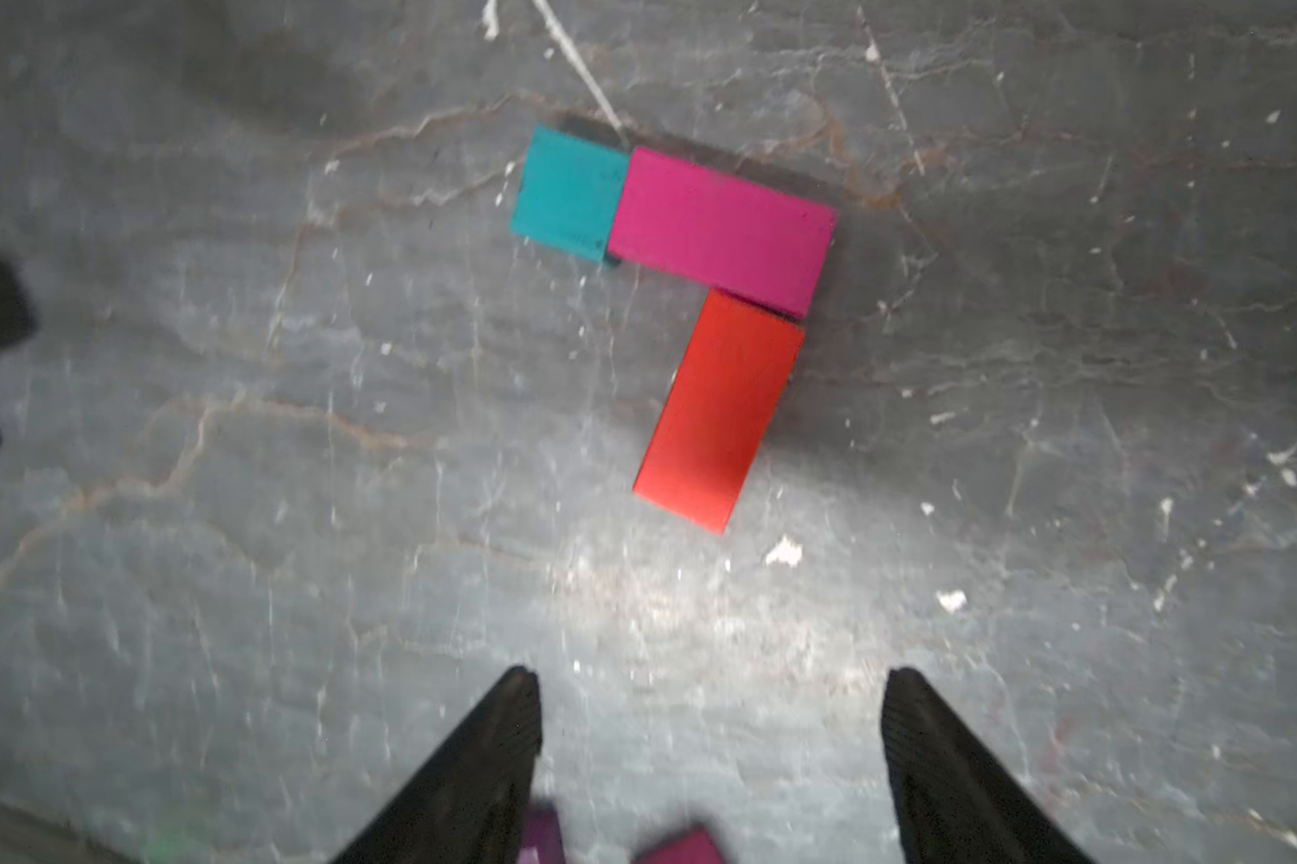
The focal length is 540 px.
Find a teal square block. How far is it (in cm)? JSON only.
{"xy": [569, 194], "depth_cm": 15.7}
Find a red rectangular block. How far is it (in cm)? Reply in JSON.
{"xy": [720, 409], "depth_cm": 15.4}
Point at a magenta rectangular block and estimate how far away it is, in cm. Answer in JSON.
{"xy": [720, 230], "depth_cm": 15.2}
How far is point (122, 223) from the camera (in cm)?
19.0
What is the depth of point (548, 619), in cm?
18.0
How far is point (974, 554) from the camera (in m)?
0.16
